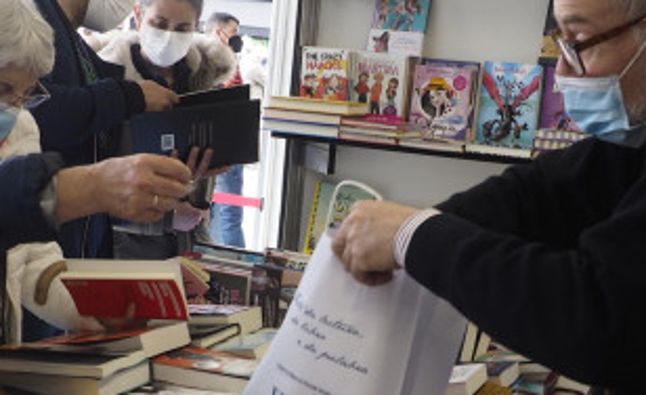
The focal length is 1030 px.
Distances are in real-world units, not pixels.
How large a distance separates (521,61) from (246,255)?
4.56ft

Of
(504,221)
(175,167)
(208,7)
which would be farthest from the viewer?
(208,7)

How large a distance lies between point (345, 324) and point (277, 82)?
2533mm

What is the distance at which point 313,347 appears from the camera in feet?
4.54

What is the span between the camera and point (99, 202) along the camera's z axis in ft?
4.81

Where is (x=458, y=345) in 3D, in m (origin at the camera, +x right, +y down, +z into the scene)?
(0.19, 0.21, 1.42)

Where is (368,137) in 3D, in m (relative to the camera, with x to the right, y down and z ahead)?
(0.15, -0.20, 3.48)

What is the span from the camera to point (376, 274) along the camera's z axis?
52.9 inches

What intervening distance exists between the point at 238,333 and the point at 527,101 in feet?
5.60

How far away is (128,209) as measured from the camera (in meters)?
1.49

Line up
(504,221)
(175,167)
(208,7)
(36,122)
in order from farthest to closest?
(208,7), (36,122), (504,221), (175,167)

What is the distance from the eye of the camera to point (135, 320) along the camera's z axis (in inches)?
75.3

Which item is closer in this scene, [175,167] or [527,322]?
[527,322]

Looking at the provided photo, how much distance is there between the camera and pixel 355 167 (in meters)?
3.77

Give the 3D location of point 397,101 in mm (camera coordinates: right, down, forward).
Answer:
(250, -319, 3559)

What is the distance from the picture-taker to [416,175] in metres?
3.71

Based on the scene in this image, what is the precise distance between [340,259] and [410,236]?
0.11m

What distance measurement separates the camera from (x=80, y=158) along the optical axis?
2956 millimetres

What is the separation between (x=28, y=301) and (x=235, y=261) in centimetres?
57

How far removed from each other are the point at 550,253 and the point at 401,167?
2460mm

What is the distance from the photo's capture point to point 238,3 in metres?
7.66

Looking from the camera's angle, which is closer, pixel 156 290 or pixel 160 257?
pixel 156 290

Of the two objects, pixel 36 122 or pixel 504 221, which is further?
pixel 36 122
